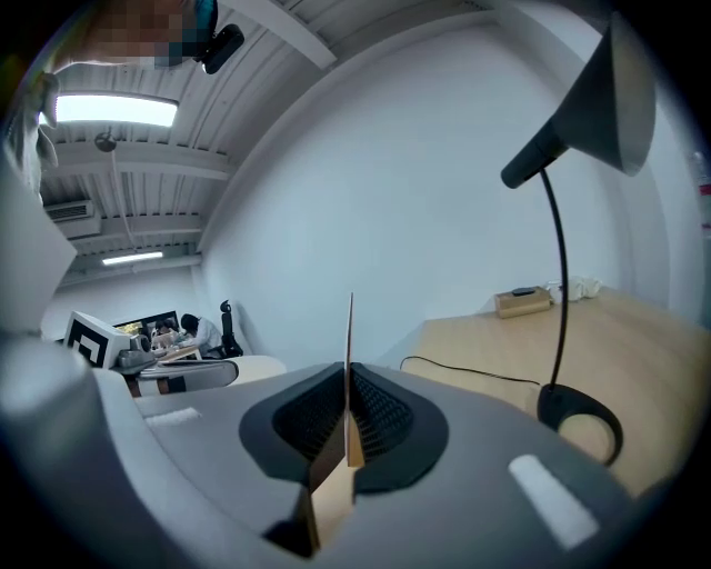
**In this photo, does the point at column 421, row 202 lie less than 100 cm from the point the shot was taken from?**
yep

**How much extra distance from the camera does the point at column 301, row 338 have compared with the point at column 370, row 299? I need it in centimetres.**
The point at column 301, row 338 sits 43.7 cm further back.

**Which one is farther, camera-wise: the point at column 252, row 280 or the point at column 410, row 186?**
It's the point at column 252, row 280.

**What distance separates the point at column 421, row 202 from the point at column 370, row 299? I need it in centimetres.**
Around 61.6 cm, point to point.

**camera distance: the point at column 221, row 168 less than the point at column 351, row 261?**
nope

**What is the Euclidean distance between the point at column 351, row 261 and the point at column 410, row 186? I need it in centimetres.**
About 55.2 cm, straight-line.

**Judging from the image, how far is the point at column 252, row 280 from the point at column 301, row 338? I need it in centimetres.**
90.8 cm

